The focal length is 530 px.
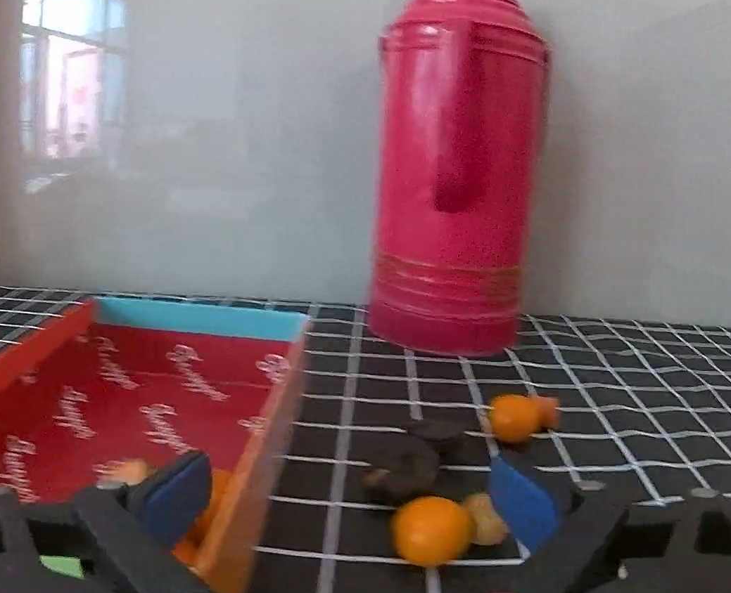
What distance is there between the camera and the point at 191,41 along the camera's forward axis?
0.518 metres

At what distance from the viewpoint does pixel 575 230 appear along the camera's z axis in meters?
0.564

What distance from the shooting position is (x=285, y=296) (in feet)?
1.935

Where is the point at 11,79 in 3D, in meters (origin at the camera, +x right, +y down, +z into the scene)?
(-0.451, -0.289, 0.522)

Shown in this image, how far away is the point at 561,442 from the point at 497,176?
0.215 metres

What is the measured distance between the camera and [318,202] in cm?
56.4

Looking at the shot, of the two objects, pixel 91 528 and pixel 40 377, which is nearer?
pixel 91 528

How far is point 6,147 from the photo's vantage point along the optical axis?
545 millimetres

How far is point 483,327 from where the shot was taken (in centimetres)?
44.4

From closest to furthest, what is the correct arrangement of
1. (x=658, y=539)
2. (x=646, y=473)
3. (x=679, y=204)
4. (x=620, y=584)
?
1. (x=620, y=584)
2. (x=658, y=539)
3. (x=646, y=473)
4. (x=679, y=204)

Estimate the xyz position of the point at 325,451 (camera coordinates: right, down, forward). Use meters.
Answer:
(-0.023, 0.090, 0.297)

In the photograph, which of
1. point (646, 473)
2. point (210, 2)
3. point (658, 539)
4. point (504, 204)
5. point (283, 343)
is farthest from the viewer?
point (210, 2)

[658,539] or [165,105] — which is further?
[165,105]

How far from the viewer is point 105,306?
1.152 ft

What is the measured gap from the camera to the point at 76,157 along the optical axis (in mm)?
551

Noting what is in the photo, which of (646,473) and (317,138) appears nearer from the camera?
(646,473)

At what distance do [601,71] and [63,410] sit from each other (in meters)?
0.612

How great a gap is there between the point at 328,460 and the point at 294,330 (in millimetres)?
95

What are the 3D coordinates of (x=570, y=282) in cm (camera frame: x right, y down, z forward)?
(23.8, -1.9, 57.8)

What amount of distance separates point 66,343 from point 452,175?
0.304 metres

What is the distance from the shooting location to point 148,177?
1.830 feet

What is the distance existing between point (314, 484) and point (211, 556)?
13.2 cm

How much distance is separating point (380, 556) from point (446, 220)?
27.7 cm
